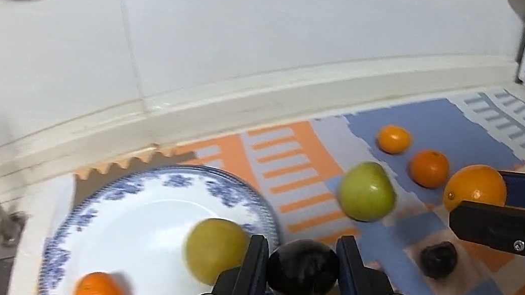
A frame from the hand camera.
Toward the orange at (480, 183), does the blue-patterned plate at (130, 231) need to move up or down in the image? -> Up
To reach the blue-patterned plate at (130, 231), does the green apple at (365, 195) need to go left or right, judging by the image? -> Left
Is the measured width of the green apple above 3 cm? (Y/N) -> Y
